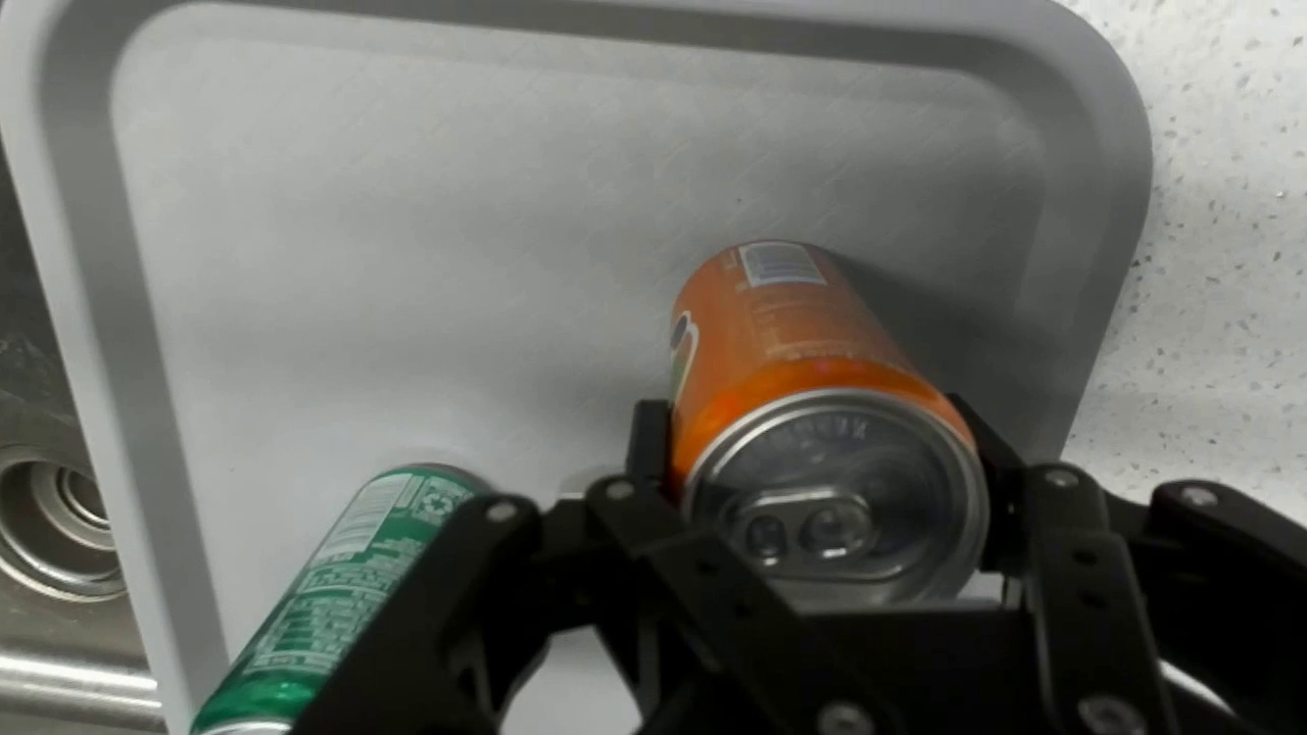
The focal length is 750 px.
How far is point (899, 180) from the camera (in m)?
0.210
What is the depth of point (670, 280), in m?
0.225
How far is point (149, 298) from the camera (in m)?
0.236
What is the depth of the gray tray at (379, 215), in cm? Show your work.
Real size: about 30.8 cm
Opposite edges: (69, 373), (1126, 73)
Apparent size = sqrt((1126 - 69)^2 + (373 - 73)^2) = 1099 px
Depth = focal length * real size / apparent size = 750 * 30.8 / 1099 = 21.0 cm
